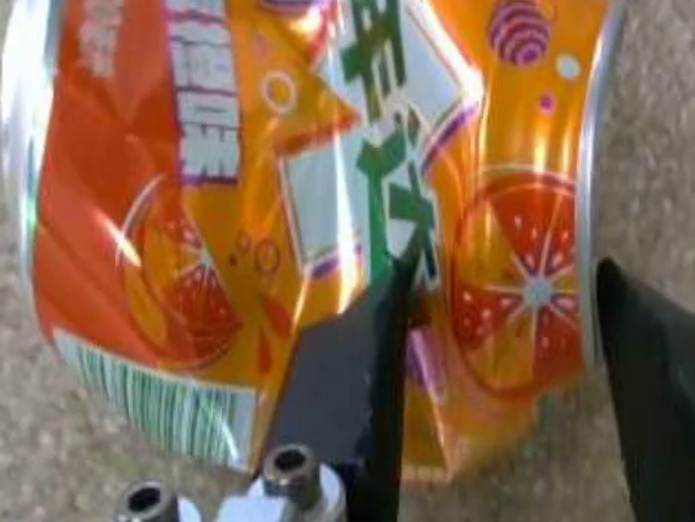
Kindly provide the distance between the point at (652,148) and the point at (541,306). Give it in cm. 7.9
Kindly provide the distance between the point at (642,15) and the point at (169,58). Give it in cm. 13.0
Kindly provide the distance between the point at (133,269) and the point at (77,283). Give it in cm. 1.2
Which has the larger distance to the camera, the point at (652,148) or the point at (169,58)? point at (652,148)
which is deeper the point at (150,413) or the point at (642,15) point at (642,15)
what depth is the point at (133,269) at
Give it in cm. 13.8
Please report the distance between the lens and the point at (77,283). Give it in cm. 14.1
